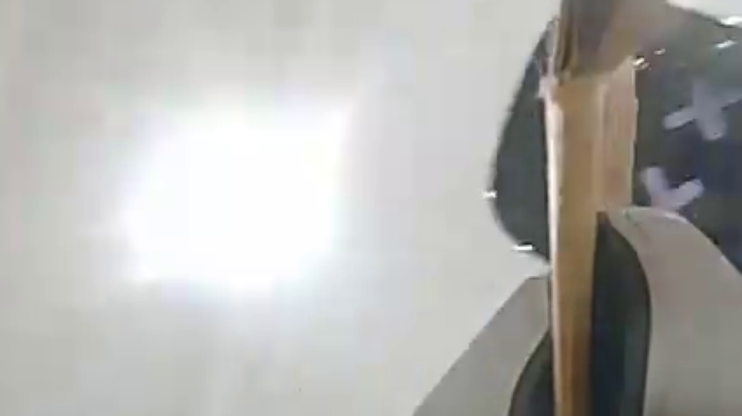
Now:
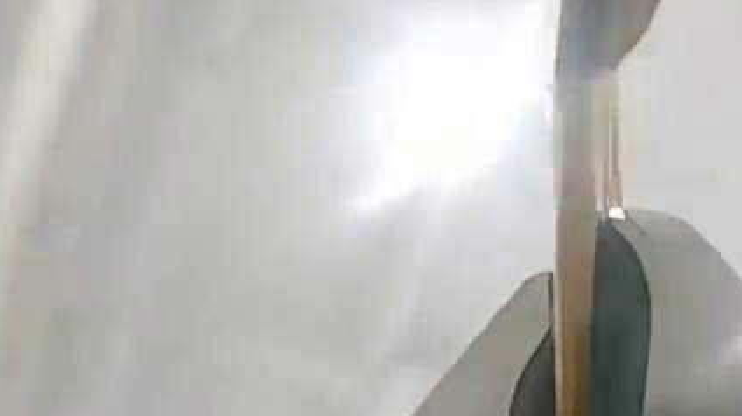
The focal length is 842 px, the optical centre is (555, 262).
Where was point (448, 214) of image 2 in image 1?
[244, 309]
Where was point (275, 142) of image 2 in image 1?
[45, 260]
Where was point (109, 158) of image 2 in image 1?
out of view
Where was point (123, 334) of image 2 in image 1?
out of view
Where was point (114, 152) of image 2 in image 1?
out of view
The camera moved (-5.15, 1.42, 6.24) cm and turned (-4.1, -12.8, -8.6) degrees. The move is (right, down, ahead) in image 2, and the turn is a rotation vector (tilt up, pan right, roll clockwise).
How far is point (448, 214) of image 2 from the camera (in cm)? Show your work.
In image 1: (244, 309)
Lens distortion: too large to triangulate
Depth ~ 382.4 cm
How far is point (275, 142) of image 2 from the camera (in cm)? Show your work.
In image 1: (45, 260)
Lens distortion: too large to triangulate
Depth ~ 377.0 cm
